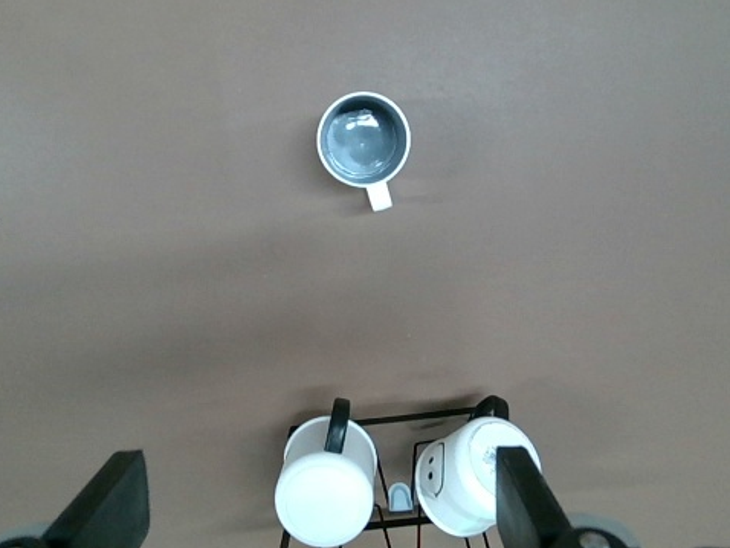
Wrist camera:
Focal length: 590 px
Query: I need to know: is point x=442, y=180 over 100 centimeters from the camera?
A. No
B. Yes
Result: A.
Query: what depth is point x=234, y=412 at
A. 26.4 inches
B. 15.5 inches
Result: A.
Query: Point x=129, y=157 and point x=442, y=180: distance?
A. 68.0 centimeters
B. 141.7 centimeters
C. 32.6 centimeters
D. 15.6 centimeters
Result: C.
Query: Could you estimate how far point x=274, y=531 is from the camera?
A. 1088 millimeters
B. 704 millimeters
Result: B.
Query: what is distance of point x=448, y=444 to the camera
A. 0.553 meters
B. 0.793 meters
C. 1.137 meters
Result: A.
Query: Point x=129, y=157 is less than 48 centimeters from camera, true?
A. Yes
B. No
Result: B.
